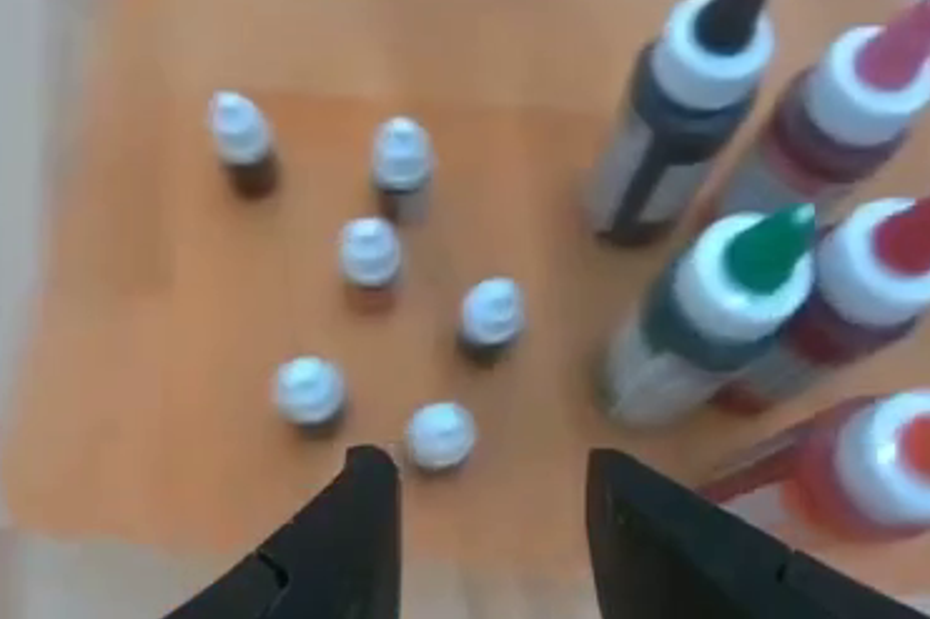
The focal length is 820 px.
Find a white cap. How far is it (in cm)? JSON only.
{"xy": [705, 81], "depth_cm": 20.5}
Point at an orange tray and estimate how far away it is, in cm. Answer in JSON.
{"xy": [477, 41], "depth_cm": 31.2}
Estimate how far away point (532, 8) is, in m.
0.317
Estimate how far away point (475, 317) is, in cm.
24.7
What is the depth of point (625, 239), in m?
0.285
